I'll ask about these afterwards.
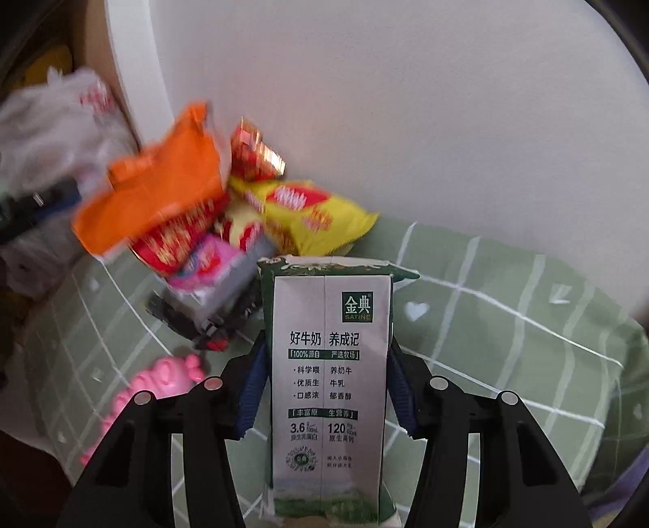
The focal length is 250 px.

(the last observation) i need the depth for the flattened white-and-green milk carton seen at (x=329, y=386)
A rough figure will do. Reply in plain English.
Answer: By my estimate, the flattened white-and-green milk carton seen at (x=329, y=386) is 92 mm from the camera.
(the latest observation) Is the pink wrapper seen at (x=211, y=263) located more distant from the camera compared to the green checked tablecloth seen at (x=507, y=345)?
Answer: yes
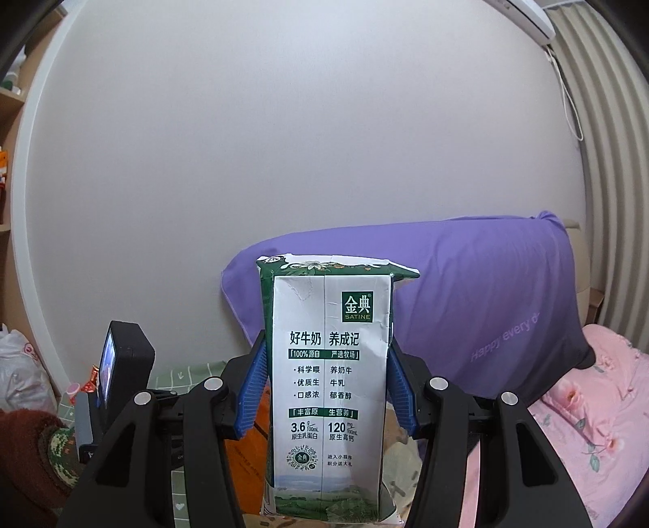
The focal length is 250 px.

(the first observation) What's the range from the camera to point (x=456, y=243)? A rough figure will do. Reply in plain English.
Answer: From the lens, point (x=456, y=243) is about 143 mm away.
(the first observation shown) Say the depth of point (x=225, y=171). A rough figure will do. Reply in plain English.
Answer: Point (x=225, y=171) is at a depth of 130 mm.
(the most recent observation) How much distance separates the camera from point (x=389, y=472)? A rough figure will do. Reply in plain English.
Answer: By my estimate, point (x=389, y=472) is 156 mm from the camera.
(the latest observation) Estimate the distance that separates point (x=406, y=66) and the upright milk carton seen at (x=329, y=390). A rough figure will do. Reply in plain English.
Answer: The upright milk carton seen at (x=329, y=390) lies at a distance from point (x=406, y=66) of about 701 mm.
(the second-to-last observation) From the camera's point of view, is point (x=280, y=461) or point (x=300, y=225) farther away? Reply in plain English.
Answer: Comparing point (x=280, y=461) and point (x=300, y=225), the more distant object is point (x=300, y=225).
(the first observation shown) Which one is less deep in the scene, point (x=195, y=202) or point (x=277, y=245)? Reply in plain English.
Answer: Looking at point (x=195, y=202) and point (x=277, y=245), what sits nearer the lens is point (x=195, y=202).
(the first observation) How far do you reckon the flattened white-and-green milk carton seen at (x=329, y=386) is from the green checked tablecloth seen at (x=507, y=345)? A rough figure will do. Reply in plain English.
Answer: A string stretched from the flattened white-and-green milk carton seen at (x=329, y=386) to the green checked tablecloth seen at (x=507, y=345) would measure 102 mm.
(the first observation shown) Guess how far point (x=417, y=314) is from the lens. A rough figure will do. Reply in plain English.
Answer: Point (x=417, y=314) appears at a camera distance of 145 mm.
